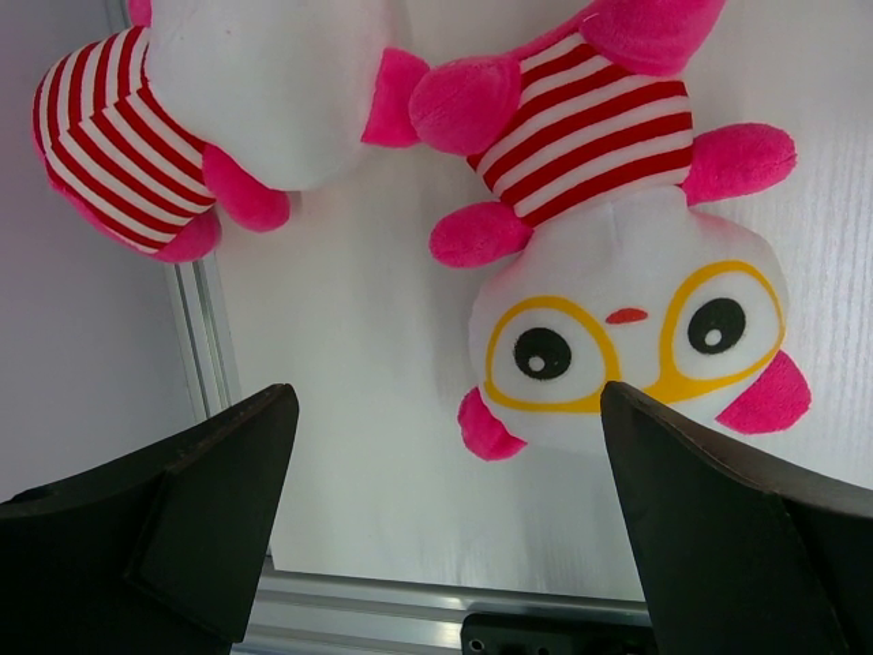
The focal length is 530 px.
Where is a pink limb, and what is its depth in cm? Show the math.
Pixel: (465, 101)
Edge pixels: (409, 105), (519, 105)
Size in the image = 519 - 409 = 110 px
True size ≈ 4.0 cm
Depth = focal length × true size / size in the image = 530 × 4.0 / 110 = 19.3 cm
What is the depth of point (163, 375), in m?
0.366
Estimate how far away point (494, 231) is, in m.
0.205
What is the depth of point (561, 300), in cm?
19.1
